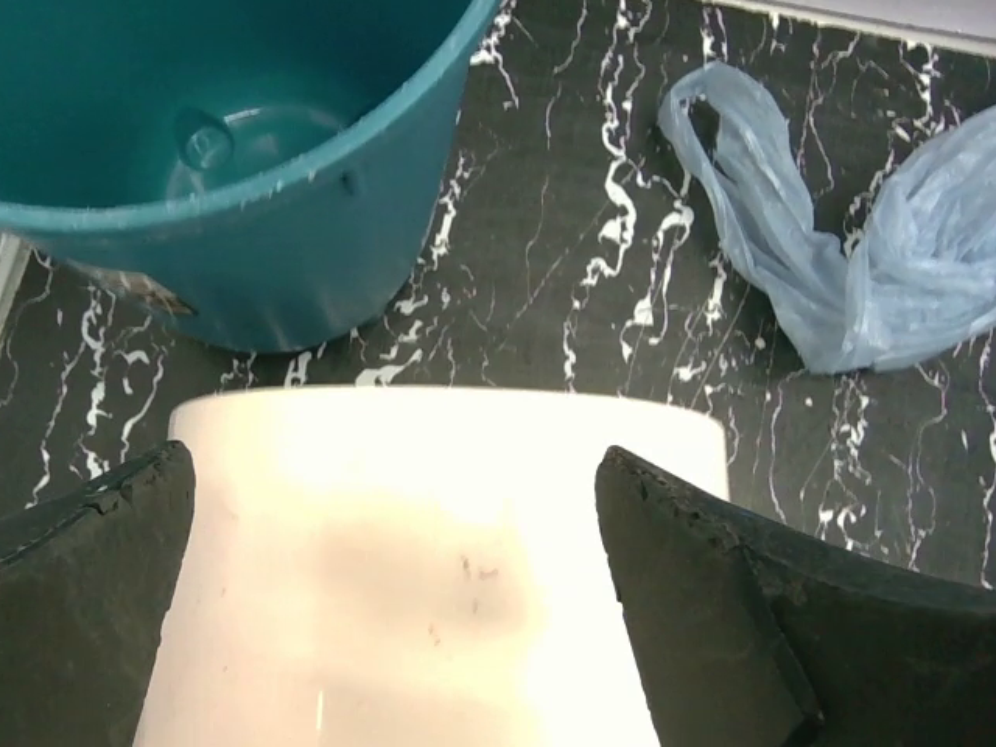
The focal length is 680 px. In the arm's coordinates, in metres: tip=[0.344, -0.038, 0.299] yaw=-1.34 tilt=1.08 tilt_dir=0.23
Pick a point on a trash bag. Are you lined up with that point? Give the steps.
Trash bag: at (962, 252)
Going straight down, the gripper lands at: (398, 500)
Gap right in the picture: about 0.327 m
Gap up in the picture: about 0.140 m
Picture right, in the arm's axes = (cos(yaw), sin(yaw)) = (cos(-1.34), sin(-1.34)) = (0.229, -0.973)
Picture up, in the arm's axes = (-sin(yaw), cos(yaw)) = (0.973, 0.229)
Move = gap right * picture right + gap up * picture up = 0.327 * (0.229, -0.973) + 0.140 * (0.973, 0.229) = (0.211, -0.286) m
New position = tip + move = (0.344, -0.038) + (0.211, -0.286) = (0.555, -0.324) m
Distance to move = sqrt(0.211^2 + (-0.286)^2) = 0.355 m
Lined up (within 0.02 m)? 0.355 >= 0.02, so no
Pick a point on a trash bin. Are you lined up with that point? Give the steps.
Trash bin: at (203, 143)
Going straight down, the gripper lands at: (398, 500)
Gap right in the picture: about -0.138 m
Gap up in the picture: about 0.246 m
Picture right, in the arm's axes = (cos(yaw), sin(yaw)) = (cos(-1.34), sin(-1.34)) = (0.229, -0.973)
Picture up, in the arm's axes = (-sin(yaw), cos(yaw)) = (0.973, 0.229)
Move = gap right * picture right + gap up * picture up = -0.138 * (0.229, -0.973) + 0.246 * (0.973, 0.229) = (0.208, 0.191) m
New position = tip + move = (0.344, -0.038) + (0.208, 0.191) = (0.552, 0.153) m
Distance to move = sqrt(0.208^2 + 0.191^2) = 0.282 m
Lined up (within 0.02 m)? 0.282 >= 0.02, so no
